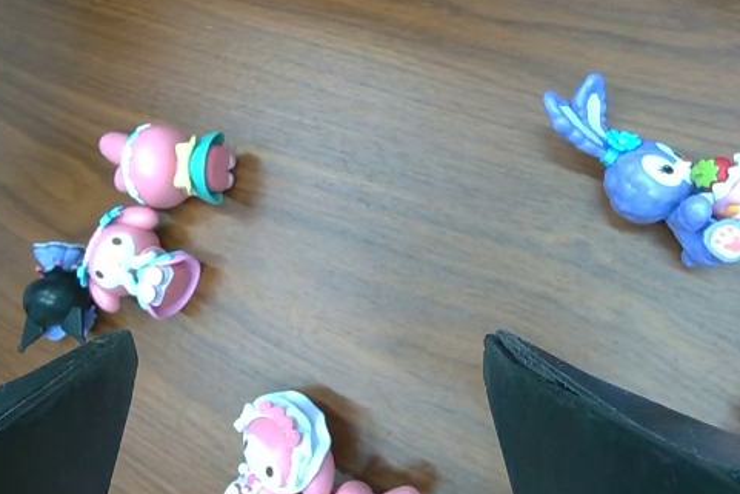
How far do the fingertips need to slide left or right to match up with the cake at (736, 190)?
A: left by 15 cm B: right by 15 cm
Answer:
B
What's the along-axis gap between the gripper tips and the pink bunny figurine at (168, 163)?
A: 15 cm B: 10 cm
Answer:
A
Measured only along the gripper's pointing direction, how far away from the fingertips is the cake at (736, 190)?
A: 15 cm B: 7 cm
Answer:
B
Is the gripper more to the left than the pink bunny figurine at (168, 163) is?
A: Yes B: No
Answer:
B
